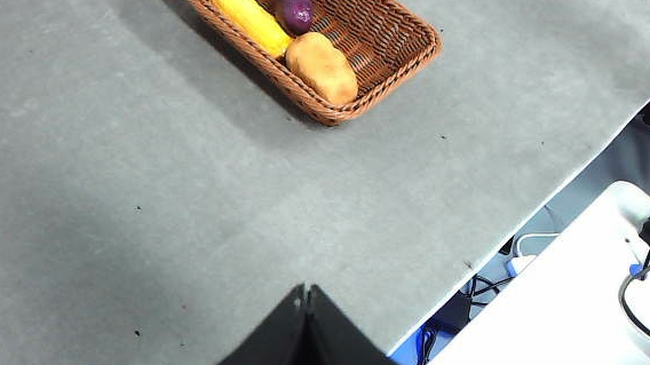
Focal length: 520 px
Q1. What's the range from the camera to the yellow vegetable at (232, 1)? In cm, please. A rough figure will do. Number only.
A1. 59

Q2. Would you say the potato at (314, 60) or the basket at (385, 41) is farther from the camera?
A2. basket

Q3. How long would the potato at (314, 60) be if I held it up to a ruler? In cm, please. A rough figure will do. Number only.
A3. 9

